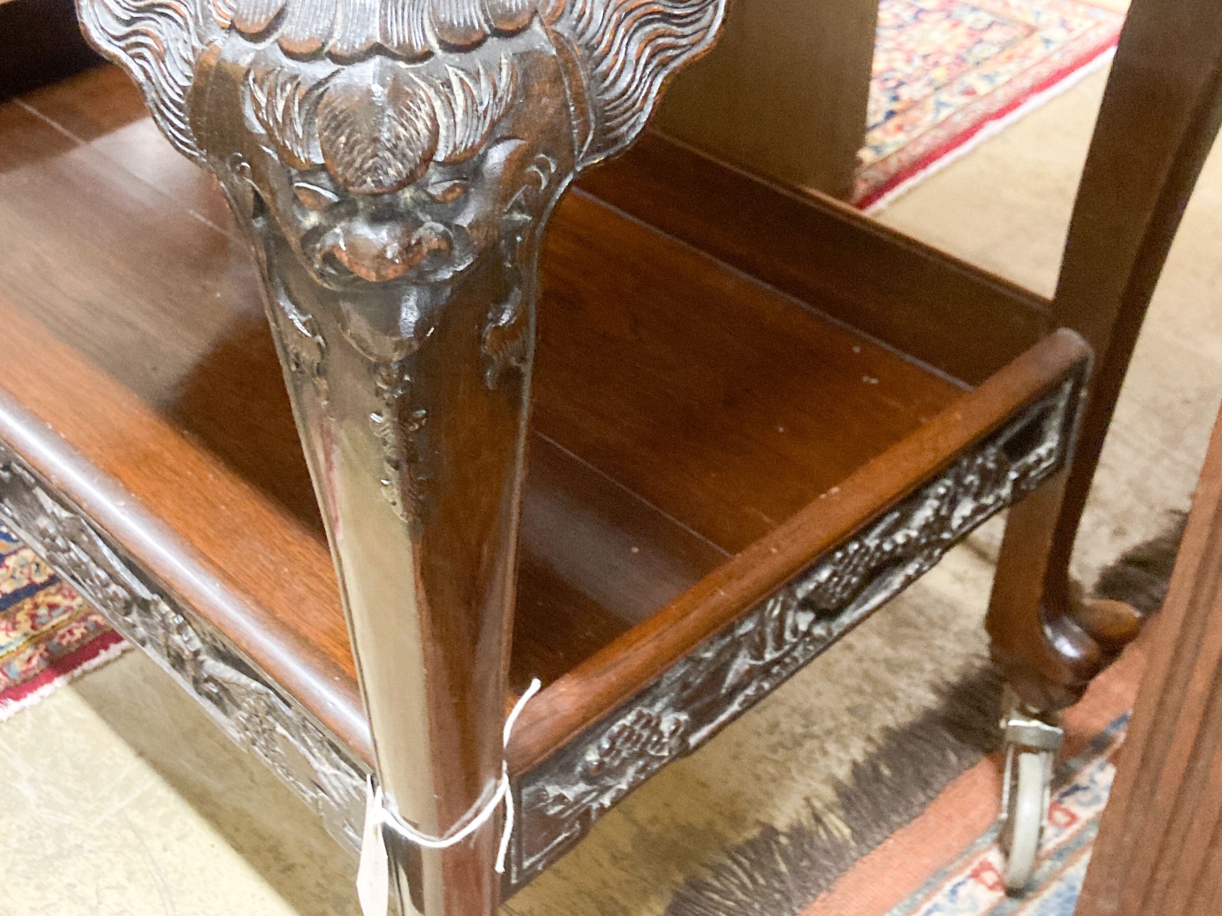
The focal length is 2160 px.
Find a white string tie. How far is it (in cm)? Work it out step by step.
Position in the image: (400, 826)
Endpoints: (359, 896), (540, 688)
Size in pixels = √((540 - 359)² + (896 - 688)²) = 276 px
True size ≈ 11.6 cm
Depth = focal length · true size / size in pixels = 2160 · 11.6 / 276 = 90.8 cm
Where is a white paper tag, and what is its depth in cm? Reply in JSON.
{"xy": [375, 871], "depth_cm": 90.5}
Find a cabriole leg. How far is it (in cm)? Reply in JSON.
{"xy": [414, 383], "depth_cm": 72.2}
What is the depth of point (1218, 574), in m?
0.823
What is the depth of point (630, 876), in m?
1.251
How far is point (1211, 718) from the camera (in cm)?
84.9
